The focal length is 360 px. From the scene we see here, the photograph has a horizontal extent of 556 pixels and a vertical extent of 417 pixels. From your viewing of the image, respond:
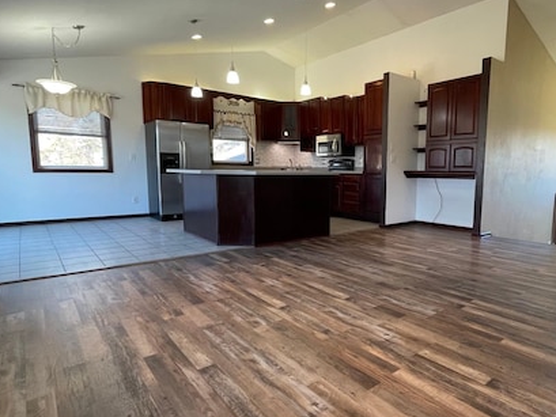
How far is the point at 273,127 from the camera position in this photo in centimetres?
827

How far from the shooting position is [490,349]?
1795 mm

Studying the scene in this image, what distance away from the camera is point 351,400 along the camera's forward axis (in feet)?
4.96

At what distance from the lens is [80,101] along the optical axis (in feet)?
22.3

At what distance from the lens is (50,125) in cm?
679

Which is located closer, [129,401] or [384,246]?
[129,401]

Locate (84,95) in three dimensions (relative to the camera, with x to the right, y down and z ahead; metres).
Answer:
(-3.19, -1.93, 6.81)

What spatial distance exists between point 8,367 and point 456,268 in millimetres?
3381

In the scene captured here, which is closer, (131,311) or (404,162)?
(131,311)

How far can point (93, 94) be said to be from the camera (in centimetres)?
686

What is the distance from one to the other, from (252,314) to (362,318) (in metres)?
0.75

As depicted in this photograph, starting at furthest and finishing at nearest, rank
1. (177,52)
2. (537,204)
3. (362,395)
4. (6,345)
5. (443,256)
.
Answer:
1. (177,52)
2. (537,204)
3. (443,256)
4. (6,345)
5. (362,395)

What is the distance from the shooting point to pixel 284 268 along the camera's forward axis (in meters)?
3.62

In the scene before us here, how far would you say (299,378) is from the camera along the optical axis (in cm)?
171

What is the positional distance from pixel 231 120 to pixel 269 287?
5.51m

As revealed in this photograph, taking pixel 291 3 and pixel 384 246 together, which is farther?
pixel 291 3

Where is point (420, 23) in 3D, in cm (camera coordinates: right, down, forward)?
(246, -316, 580)

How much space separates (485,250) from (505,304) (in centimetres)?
188

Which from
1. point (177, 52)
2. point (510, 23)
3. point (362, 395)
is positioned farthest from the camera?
point (177, 52)

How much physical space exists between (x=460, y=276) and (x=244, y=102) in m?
6.15

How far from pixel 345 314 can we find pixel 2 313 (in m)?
2.36

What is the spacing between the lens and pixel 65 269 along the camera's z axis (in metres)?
3.85

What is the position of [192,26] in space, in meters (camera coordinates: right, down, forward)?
(-1.21, -2.73, 5.70)
